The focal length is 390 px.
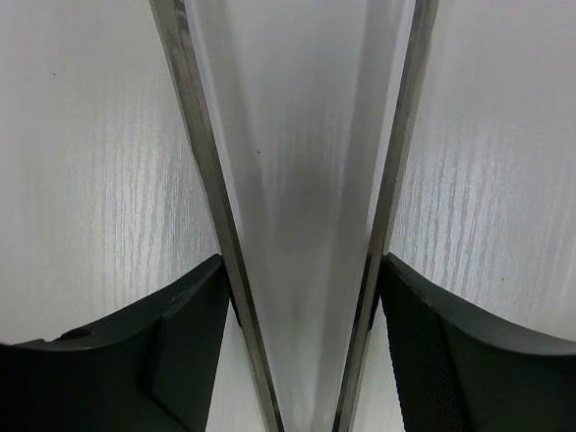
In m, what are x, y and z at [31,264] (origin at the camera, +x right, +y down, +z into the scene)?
(-0.103, 0.019, 0.156)

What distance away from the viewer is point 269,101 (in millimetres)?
140

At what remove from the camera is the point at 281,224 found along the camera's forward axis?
0.486 feet

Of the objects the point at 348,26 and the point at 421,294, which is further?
the point at 348,26

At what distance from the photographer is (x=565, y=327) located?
15.1 cm

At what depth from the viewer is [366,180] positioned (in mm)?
143

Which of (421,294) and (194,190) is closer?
(421,294)

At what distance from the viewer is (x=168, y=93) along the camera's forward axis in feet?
0.46

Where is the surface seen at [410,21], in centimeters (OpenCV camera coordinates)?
(4.3, -6.8, 13.2)

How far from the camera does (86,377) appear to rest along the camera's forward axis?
0.06m

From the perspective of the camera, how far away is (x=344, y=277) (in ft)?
0.50

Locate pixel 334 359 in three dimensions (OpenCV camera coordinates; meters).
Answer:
(0.019, 0.059, 0.158)

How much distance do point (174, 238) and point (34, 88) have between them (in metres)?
0.07

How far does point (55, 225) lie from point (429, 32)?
159 millimetres

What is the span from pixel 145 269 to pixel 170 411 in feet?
0.25

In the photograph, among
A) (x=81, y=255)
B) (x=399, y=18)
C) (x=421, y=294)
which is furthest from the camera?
(x=81, y=255)

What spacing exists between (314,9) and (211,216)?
0.08 metres

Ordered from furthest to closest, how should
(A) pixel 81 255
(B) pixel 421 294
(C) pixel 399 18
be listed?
(A) pixel 81 255, (C) pixel 399 18, (B) pixel 421 294

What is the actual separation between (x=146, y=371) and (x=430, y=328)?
0.06m

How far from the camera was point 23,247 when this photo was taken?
155mm

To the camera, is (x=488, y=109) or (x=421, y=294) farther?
(x=488, y=109)

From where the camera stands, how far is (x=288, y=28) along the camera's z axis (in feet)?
0.44

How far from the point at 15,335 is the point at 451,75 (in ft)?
0.66
